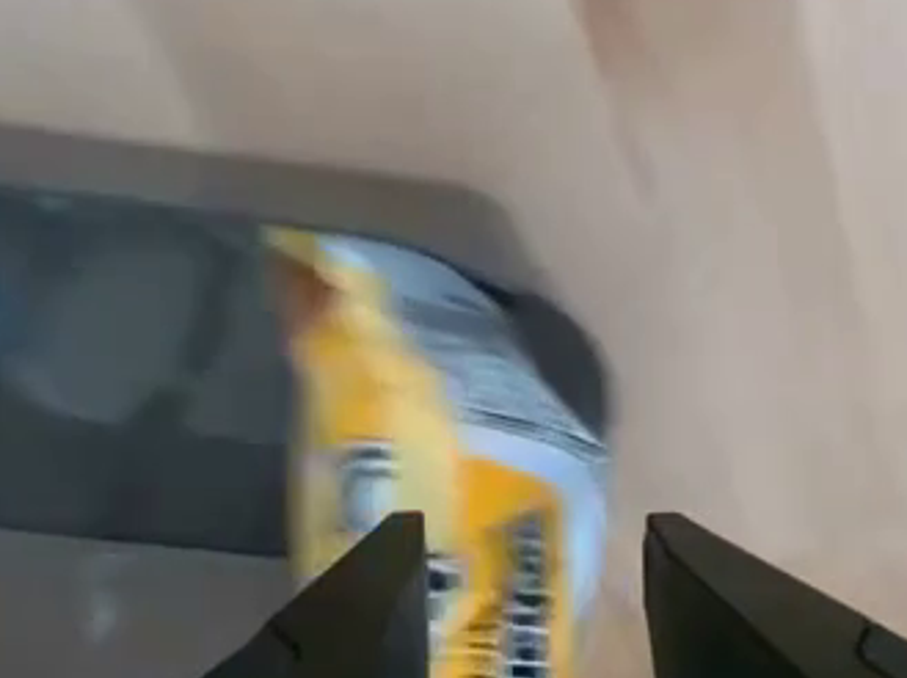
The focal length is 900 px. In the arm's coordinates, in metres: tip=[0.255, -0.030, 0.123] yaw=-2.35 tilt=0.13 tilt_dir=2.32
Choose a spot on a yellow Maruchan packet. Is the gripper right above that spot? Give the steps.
Yellow Maruchan packet: pixel (467, 536)
Going straight down, the gripper lands at: (525, 377)
Offset right in the picture ≈ -0.010 m
Offset up in the picture ≈ -0.023 m
Picture right, in the arm's axes = (cos(yaw), sin(yaw)) = (cos(-2.35), sin(-2.35)) = (-0.703, -0.711)
Picture up, in the arm's axes = (-sin(yaw), cos(yaw)) = (0.711, -0.703)
Move = offset right × picture right + offset up × picture up = -0.010 × (-0.703, -0.711) + (-0.023) × (0.711, -0.703) = (-0.009, 0.023) m
New position = tip + move = (0.255, -0.030) + (-0.009, 0.023) = (0.246, -0.007) m
Length of the move = √((-0.009)² + 0.023²) = 0.025 m
Lined up (within 0.02 m)? 0.025 ≥ 0.02, so no
